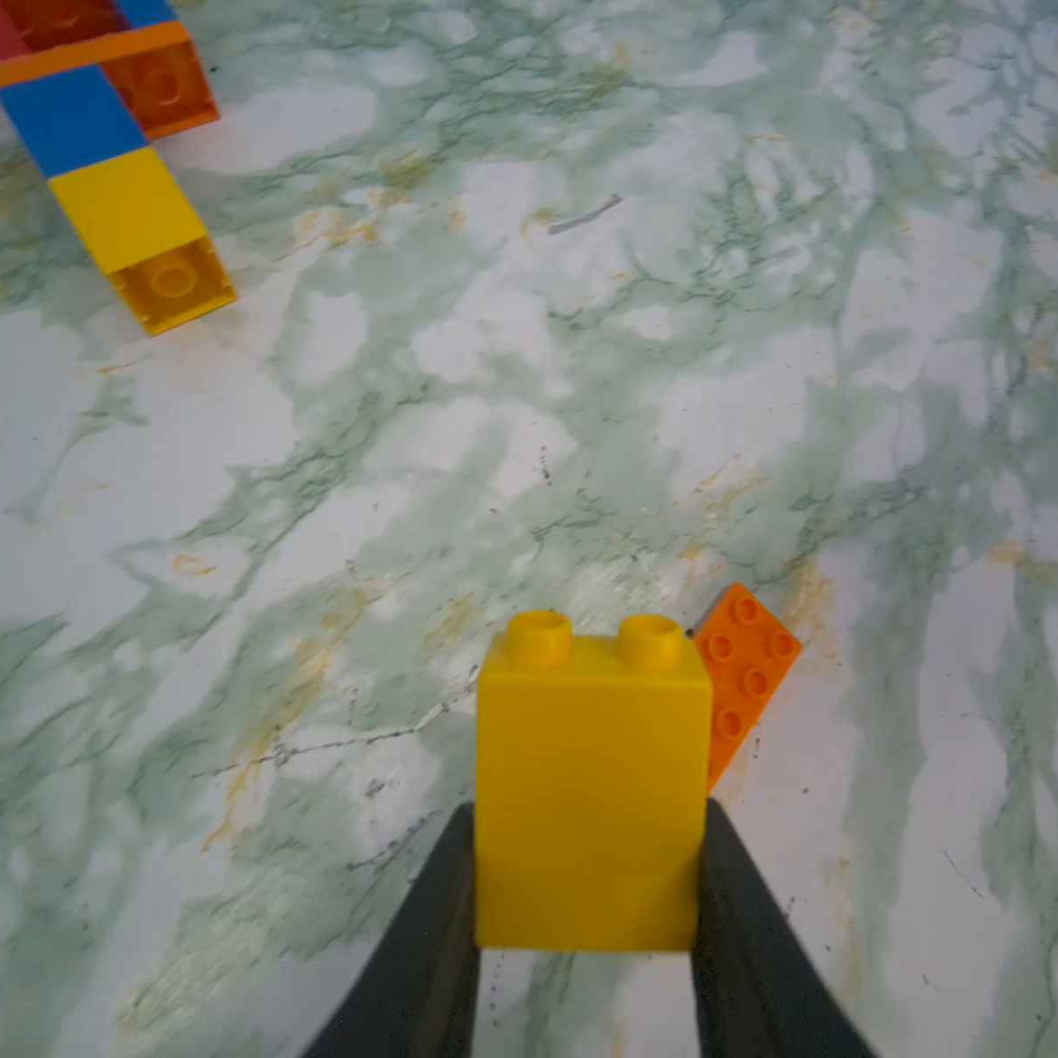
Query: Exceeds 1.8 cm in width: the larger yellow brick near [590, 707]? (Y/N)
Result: Y
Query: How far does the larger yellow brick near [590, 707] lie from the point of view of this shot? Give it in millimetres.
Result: Approx. 82 mm
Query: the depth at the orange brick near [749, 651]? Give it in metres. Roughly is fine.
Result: Approx. 0.21 m
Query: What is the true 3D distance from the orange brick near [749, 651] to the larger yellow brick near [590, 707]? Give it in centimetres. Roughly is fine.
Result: Approx. 14 cm
